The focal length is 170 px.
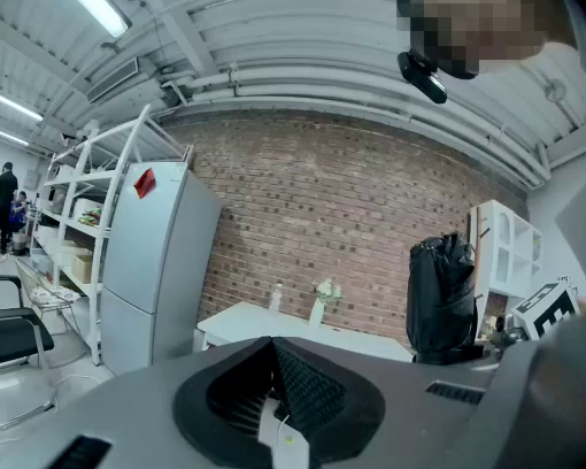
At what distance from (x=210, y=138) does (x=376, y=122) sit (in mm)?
1597

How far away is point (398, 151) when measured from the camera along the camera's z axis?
56.01 inches

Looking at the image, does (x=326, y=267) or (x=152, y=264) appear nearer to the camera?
(x=152, y=264)

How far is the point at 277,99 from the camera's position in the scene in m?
1.362

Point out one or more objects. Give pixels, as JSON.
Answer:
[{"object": "umbrella", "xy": [440, 298]}]

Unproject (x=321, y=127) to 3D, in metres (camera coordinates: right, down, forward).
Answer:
(0.273, -0.976, 1.484)

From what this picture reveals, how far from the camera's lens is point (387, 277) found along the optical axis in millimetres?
1239

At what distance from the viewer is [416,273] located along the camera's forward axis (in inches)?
7.21

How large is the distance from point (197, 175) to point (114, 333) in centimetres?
146.6

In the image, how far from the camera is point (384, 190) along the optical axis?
136.1cm

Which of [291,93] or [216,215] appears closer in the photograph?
[216,215]

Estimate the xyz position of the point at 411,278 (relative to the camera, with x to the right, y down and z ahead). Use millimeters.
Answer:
(146, 50, 191)

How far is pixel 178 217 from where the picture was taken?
32.53 inches

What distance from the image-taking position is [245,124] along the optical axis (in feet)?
5.011

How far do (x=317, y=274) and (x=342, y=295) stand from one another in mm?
250

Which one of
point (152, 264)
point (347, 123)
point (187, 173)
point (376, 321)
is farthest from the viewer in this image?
point (347, 123)

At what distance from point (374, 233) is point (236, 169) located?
1.252m

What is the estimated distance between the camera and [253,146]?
147.5cm
